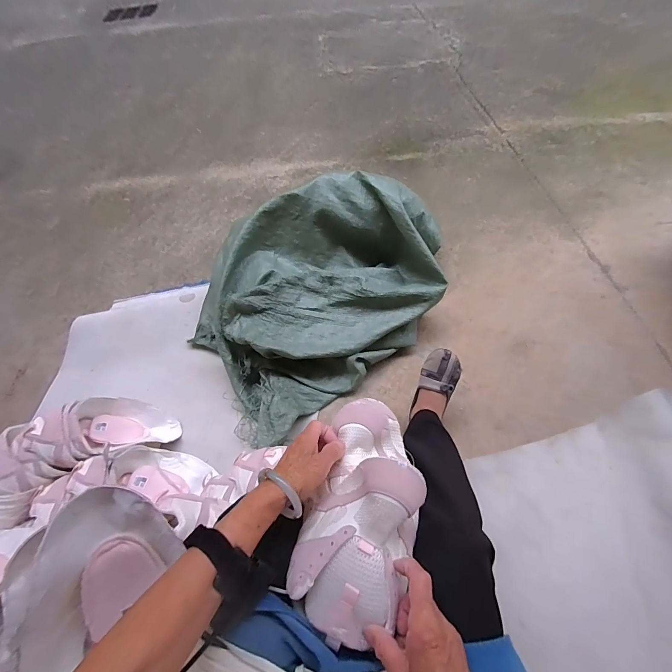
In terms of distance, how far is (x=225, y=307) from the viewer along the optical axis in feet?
2.84

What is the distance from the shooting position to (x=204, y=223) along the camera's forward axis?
1388mm

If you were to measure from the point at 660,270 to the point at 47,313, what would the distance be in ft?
6.72

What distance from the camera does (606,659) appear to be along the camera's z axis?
24.00 inches

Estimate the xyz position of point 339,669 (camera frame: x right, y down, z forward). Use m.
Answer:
(0.004, 0.336, 0.342)

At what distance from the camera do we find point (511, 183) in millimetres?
1434

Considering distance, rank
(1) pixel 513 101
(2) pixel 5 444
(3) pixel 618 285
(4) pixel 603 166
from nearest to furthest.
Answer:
(2) pixel 5 444
(3) pixel 618 285
(4) pixel 603 166
(1) pixel 513 101

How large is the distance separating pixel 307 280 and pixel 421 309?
0.32 metres

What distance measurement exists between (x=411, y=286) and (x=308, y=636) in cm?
75.3

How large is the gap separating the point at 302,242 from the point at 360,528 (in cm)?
76.8

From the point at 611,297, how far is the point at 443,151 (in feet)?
3.30

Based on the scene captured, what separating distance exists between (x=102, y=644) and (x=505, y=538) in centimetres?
70.9

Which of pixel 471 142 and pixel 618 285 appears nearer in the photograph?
pixel 618 285

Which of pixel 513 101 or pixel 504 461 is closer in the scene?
pixel 504 461

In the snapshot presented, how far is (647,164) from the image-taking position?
57.92 inches

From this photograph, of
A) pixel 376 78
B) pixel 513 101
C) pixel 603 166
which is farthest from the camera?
pixel 376 78

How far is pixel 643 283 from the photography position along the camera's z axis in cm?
105.6

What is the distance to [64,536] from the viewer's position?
34.0 centimetres

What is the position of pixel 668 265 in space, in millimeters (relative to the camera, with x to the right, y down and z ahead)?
(1074, -229, 1095)

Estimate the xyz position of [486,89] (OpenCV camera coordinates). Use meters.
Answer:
(0.904, -1.482, 2.039)

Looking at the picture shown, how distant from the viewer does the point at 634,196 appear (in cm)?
131.3

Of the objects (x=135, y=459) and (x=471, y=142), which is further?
(x=471, y=142)

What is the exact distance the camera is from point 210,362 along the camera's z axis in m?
1.02
